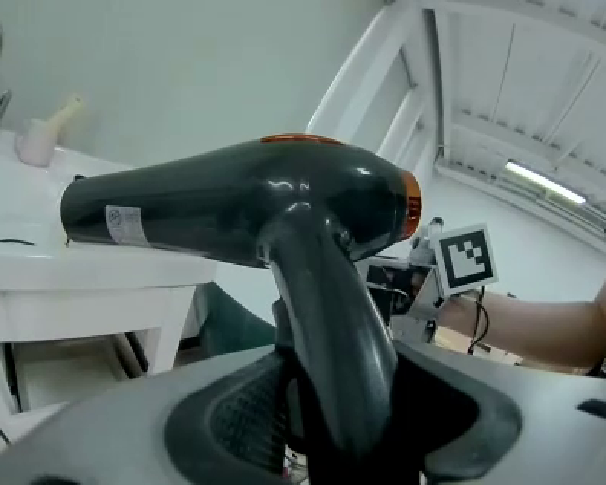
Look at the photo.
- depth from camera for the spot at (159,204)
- About 0.12m
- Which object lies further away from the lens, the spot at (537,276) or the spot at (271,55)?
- The spot at (537,276)
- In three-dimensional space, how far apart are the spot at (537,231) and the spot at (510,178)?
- About 1.13m
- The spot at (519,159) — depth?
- About 2.18m
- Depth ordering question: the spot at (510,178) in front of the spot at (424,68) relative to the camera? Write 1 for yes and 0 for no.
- 0
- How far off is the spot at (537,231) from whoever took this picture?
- About 2.88m
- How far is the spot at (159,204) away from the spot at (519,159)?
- About 3.75m
